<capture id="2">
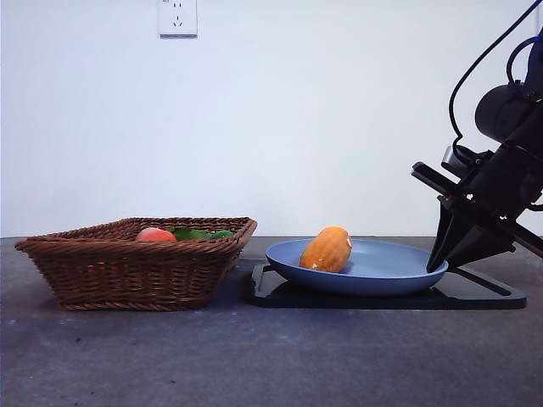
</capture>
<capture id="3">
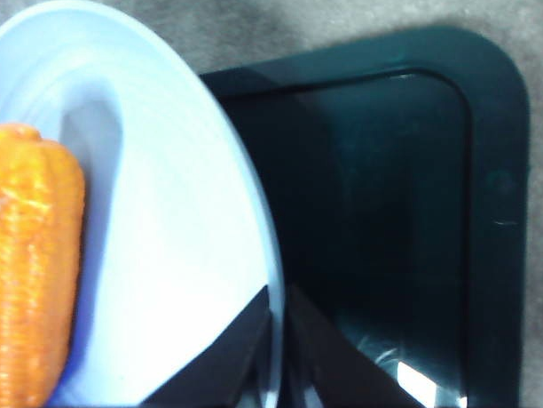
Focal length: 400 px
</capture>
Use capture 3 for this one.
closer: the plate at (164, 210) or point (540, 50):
point (540, 50)
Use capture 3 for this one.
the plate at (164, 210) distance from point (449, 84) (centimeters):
10.3
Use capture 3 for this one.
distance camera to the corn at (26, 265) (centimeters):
15.2
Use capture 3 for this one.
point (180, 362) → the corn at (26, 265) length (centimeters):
6.8
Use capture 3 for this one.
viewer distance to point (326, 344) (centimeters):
8.4
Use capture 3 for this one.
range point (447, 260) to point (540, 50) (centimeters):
5.6
